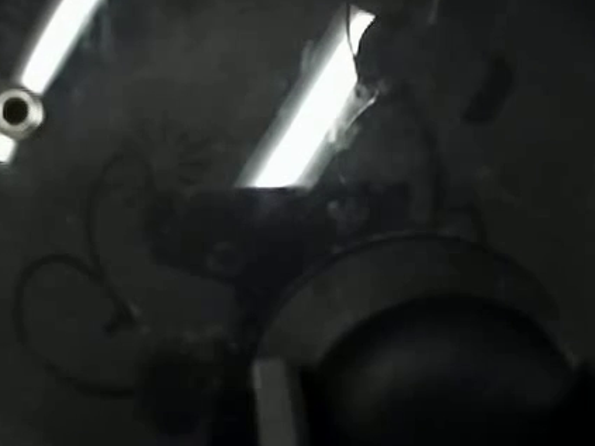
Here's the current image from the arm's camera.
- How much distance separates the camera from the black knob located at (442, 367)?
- 6.1 in.
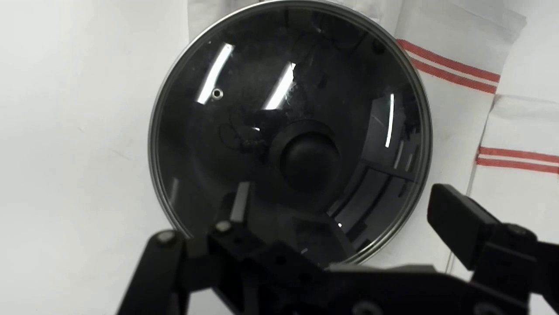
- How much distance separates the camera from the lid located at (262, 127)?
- 10.4 in.
